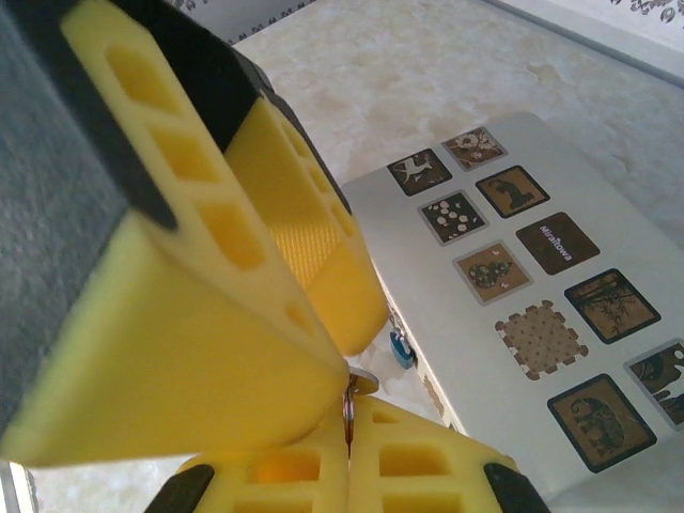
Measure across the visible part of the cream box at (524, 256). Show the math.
Real size ≈ 25.0 cm
Endpoints: (472, 129), (611, 467)
Size in pixels = √((611 - 472)² + (467 - 129)²) = 365 px
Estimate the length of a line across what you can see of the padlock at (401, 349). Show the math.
Real size ≈ 3.1 cm
Endpoints: (391, 332), (412, 367)
Size in pixels = √((412 - 391)² + (367 - 332)²) = 41 px
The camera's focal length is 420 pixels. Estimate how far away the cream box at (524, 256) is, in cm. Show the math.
Depth = focal length × real size / size in pixels = 420 × 25.0 / 365 = 28.8 cm
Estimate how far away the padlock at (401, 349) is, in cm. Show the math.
Depth = focal length × real size / size in pixels = 420 × 3.1 / 41 = 31.8 cm
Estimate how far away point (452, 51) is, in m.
0.536
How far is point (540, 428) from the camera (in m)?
0.221
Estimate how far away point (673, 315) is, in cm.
24.0
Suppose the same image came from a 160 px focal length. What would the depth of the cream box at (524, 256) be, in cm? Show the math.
Depth = focal length × real size / size in pixels = 160 × 25.0 / 365 = 11.0 cm
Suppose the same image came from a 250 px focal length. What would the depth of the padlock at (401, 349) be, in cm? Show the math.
Depth = focal length × real size / size in pixels = 250 × 3.1 / 41 = 18.9 cm
